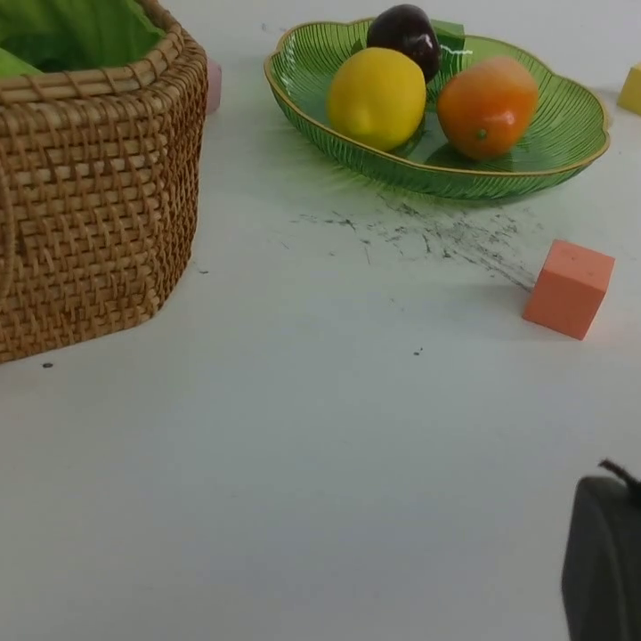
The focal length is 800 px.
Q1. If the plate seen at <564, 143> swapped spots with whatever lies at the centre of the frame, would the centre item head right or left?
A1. right

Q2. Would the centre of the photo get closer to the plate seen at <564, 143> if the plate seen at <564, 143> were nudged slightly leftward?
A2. yes

